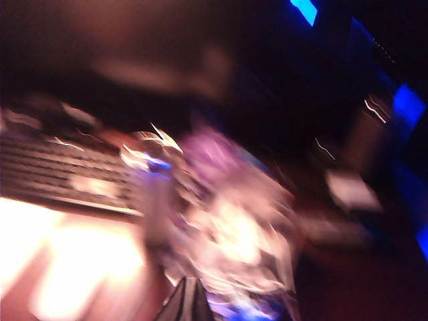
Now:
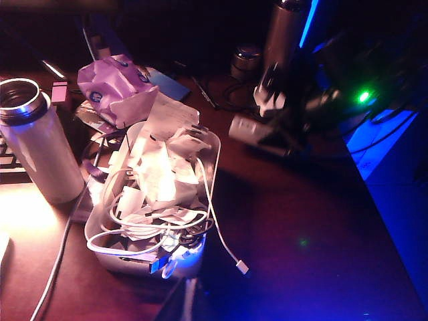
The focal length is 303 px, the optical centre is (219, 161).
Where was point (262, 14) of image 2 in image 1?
[346, 116]
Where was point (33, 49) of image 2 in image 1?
[151, 118]
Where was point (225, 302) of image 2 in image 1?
out of view
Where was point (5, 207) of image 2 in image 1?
[104, 239]
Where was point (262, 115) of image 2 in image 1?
[338, 204]
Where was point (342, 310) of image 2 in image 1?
out of view
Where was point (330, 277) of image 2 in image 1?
out of view
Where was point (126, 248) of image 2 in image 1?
hidden
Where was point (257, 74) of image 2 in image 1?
[336, 167]
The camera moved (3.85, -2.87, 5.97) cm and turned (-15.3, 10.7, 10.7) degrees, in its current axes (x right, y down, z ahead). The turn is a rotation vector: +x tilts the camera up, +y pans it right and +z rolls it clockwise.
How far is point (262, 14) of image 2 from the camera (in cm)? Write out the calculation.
In image 1: (346, 116)
Lens distortion: small
With the camera's turn undone = (346, 116) rotated by (15.3, -10.7, -10.7) degrees = (273, 14)
Shift in x = 273 - 262 = 11 px
Pixels from centre = 273 - 219 = 54 px
Depth = (focal length * move right - pixels from centre * move ahead) / shift = (303 * 3.85 - 54 * 5.97) / 11 = (1166.55 - 322.38) / 11 = 844.17 / 11 = 76.7 cm
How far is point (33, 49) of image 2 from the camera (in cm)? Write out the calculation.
In image 1: (151, 118)
Lens distortion: small
With the camera's turn undone = (151, 118) rotated by (15.3, -10.7, -10.7) degrees = (64, 46)
Shift in x = 64 - 33 = 31 px
Pixels from centre = 64 - 219 = -155 px
Depth = (focal length * move right - pixels from centre * move ahead) / shift = (303 * 3.85 - (-155) * 5.97) / 31 = (1166.55 - (-925.35)) / 31 = 2091.9 / 31 = 67.5 cm
